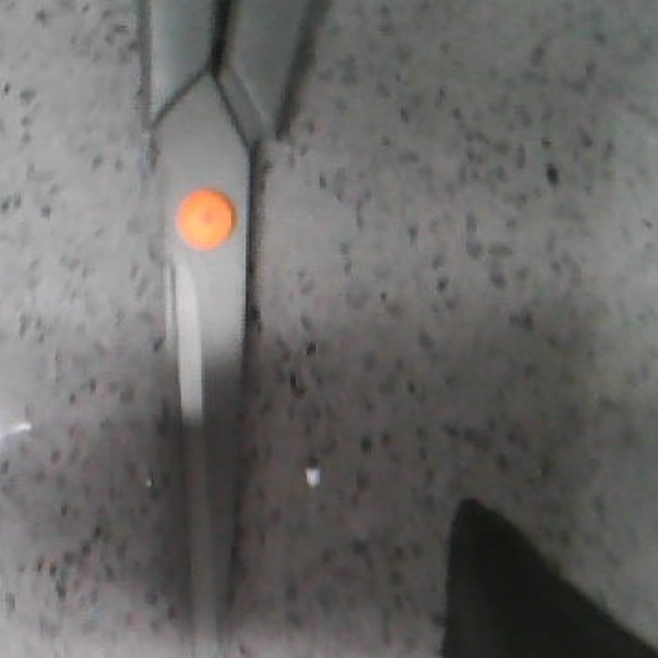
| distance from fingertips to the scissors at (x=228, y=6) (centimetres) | 10.0 |
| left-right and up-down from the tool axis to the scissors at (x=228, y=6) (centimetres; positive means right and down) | (0.2, -7.3) |
